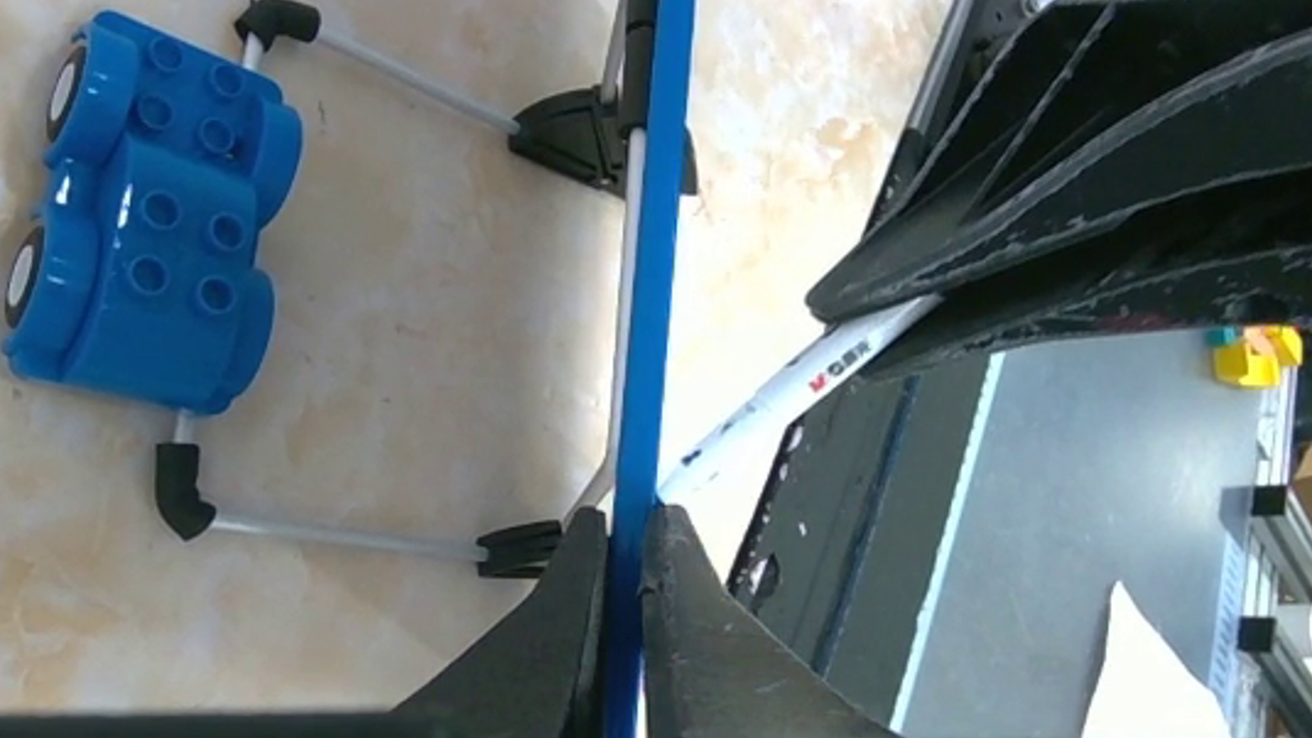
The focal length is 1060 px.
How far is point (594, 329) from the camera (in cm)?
38.9
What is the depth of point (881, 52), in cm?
55.9
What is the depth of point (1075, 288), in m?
0.193
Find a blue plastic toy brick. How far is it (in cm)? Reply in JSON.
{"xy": [141, 295], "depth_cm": 23.7}
